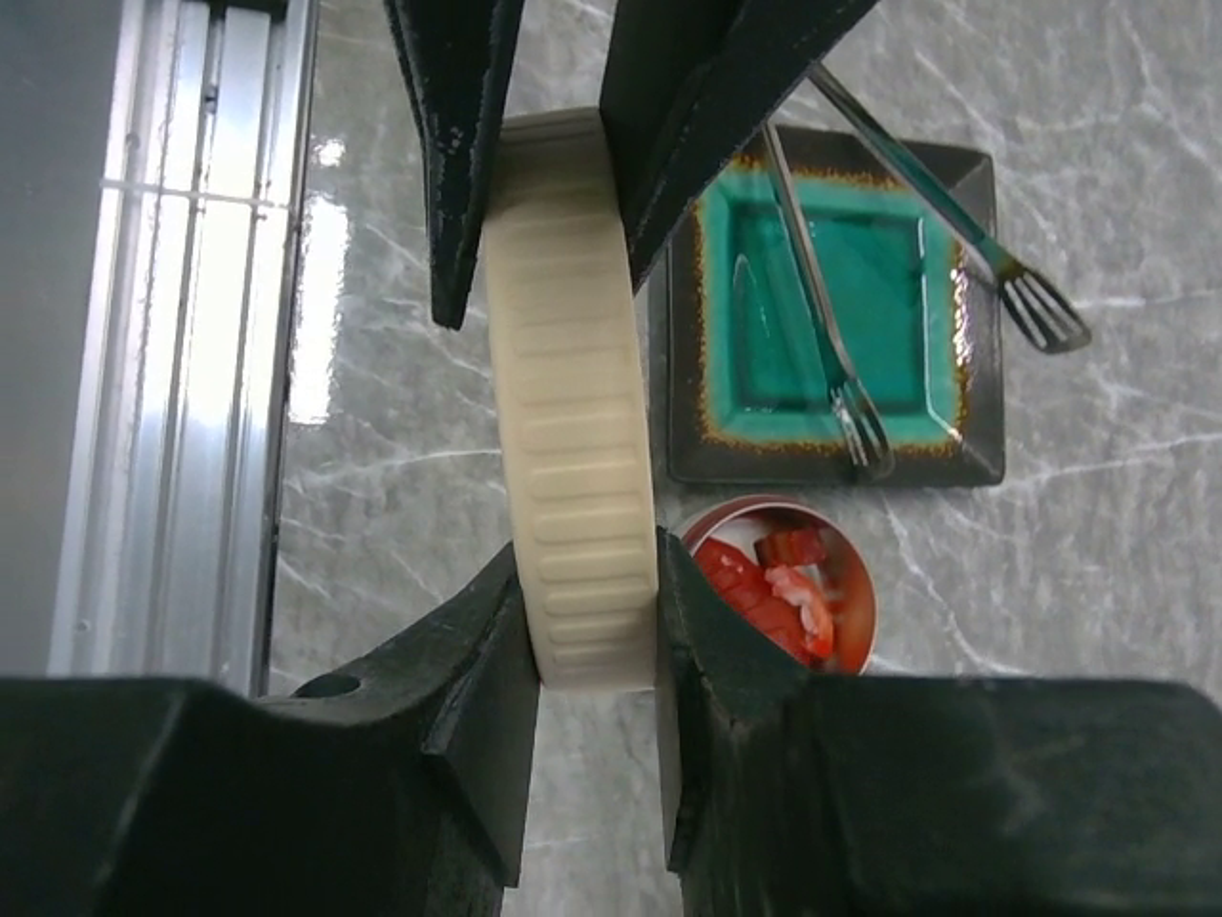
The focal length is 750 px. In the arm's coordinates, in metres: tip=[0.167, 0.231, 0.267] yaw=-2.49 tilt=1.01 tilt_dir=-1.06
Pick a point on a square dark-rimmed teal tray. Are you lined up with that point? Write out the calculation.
Square dark-rimmed teal tray: pixel (753, 421)
Spot straight below the gripper: (598, 547)
Offset right in the picture ~ 0.130 m
Offset up in the picture ~ 0.070 m
Picture right, in the arm's axes = (cos(yaw), sin(yaw)) = (cos(-2.49), sin(-2.49)) = (-0.795, -0.606)
Picture up, in the arm's axes = (-sin(yaw), cos(yaw)) = (0.606, -0.795)
Move = offset right * picture right + offset up * picture up = 0.130 * (-0.795, -0.606) + 0.070 * (0.606, -0.795) = (-0.061, -0.134) m
Goal = tip + move = (0.167, 0.231) + (-0.061, -0.134) = (0.106, 0.097) m
Length of the move = sqrt((-0.061)**2 + (-0.134)**2) = 0.147 m
Lined up (within 0.02 m)? 0.147 >= 0.02, so no
